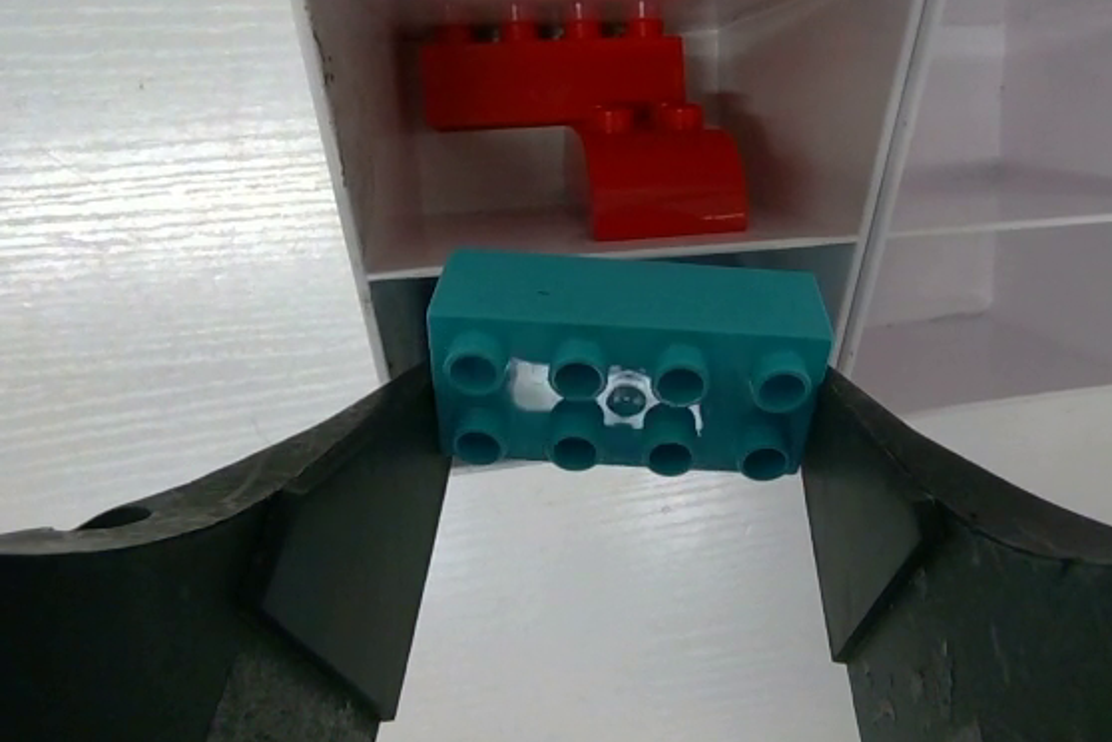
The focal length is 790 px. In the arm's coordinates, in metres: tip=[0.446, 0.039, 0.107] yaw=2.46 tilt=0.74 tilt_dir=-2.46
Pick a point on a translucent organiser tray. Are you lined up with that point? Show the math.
Translucent organiser tray: pixel (981, 44)
Going straight down, the gripper lands at: (624, 380)
Error right in the image ≈ 0.125 m
Error up in the image ≈ 0.077 m
Image right, in the arm's axes = (cos(yaw), sin(yaw)) = (cos(2.46), sin(2.46)) = (-0.777, 0.630)
Image up, in the arm's axes = (-sin(yaw), cos(yaw)) = (-0.630, -0.777)
Move = error right × image right + error up × image up = 0.125 × (-0.777, 0.630) + 0.077 × (-0.630, -0.777) = (-0.146, 0.019) m
New position = tip + move = (0.446, 0.039) + (-0.146, 0.019) = (0.300, 0.058) m
Length of the move = √((-0.146)² + 0.019²) = 0.147 m
Lined up (within 0.02 m)? 0.147 ≥ 0.02, so no
